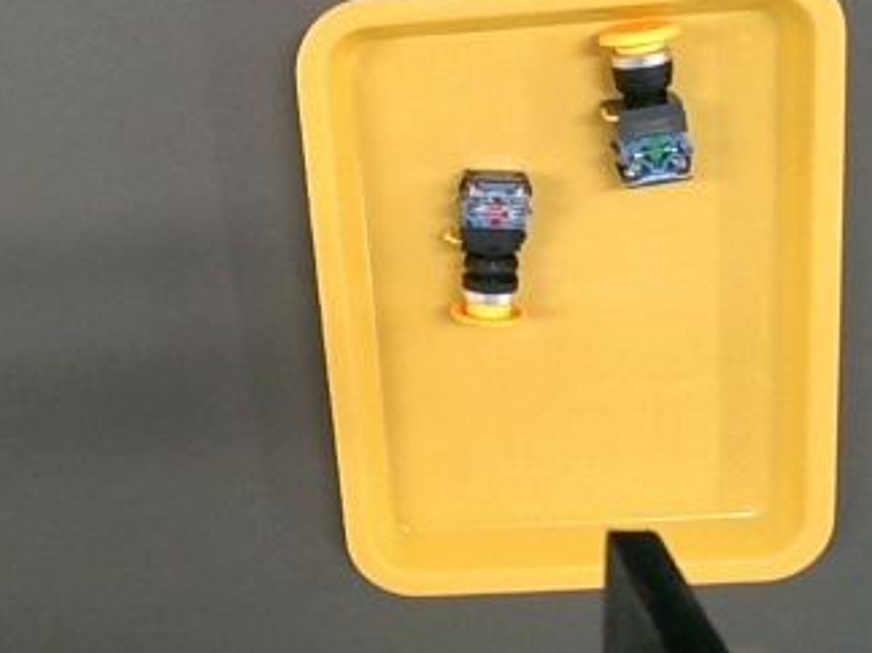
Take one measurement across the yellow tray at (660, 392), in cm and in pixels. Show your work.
Physical size ≈ 26.5 cm
Edge pixels: (319, 294), (837, 268)
Apparent size = sqrt((837 - 319)^2 + (294 - 268)^2) = 519 px
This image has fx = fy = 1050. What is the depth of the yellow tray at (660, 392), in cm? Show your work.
Distance from the camera = focal length * physical size / apparent size = 1050 * 26.5 / 519 = 53.6 cm
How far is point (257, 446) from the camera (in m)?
0.605
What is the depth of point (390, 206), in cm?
56.1
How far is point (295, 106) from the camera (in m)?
0.554
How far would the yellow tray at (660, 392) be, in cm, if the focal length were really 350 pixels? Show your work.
Distance from the camera = focal length * physical size / apparent size = 350 * 26.5 / 519 = 17.9 cm
